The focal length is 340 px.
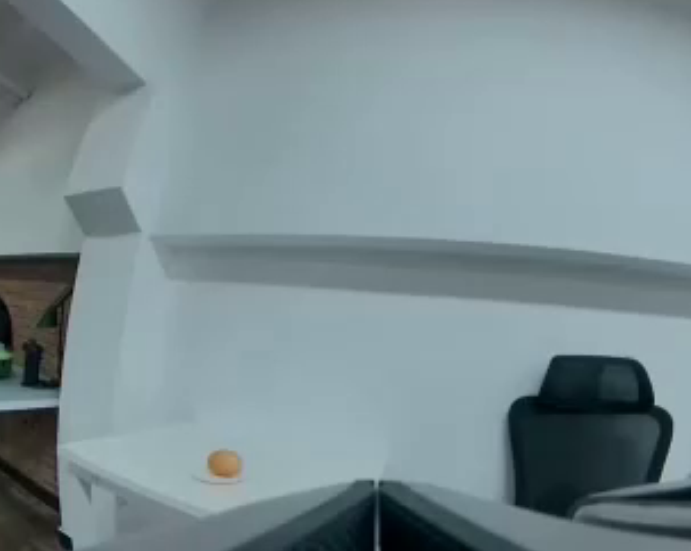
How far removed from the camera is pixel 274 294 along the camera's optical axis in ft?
4.274

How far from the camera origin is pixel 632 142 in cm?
95.1

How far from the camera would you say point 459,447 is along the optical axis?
1007 mm

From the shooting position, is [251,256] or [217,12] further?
[217,12]

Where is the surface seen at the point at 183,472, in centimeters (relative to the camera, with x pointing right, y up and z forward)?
(-41.7, -48.2, 74.7)

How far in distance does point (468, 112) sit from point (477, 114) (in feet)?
0.109

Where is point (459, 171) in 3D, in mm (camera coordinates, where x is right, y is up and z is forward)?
(366, 347, 1074)

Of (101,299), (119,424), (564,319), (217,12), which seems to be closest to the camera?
(564,319)

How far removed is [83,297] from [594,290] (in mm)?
2036

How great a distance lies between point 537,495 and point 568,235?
818 millimetres

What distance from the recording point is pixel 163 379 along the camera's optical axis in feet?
4.403

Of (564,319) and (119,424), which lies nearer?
(564,319)

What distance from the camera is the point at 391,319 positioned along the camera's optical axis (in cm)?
117.1

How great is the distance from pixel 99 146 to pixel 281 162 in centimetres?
84.7

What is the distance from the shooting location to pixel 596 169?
962 millimetres

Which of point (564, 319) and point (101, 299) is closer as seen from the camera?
point (564, 319)

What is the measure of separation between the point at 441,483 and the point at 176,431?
0.933 metres

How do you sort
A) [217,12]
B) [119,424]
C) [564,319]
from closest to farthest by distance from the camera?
[564,319] < [119,424] < [217,12]

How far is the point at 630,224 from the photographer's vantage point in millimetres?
890

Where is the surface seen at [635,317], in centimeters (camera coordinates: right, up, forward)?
(100.9, -12.7, 95.5)

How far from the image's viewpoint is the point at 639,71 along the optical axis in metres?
1.008

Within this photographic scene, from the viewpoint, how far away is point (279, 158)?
1.262 metres

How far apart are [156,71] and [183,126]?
0.976 ft
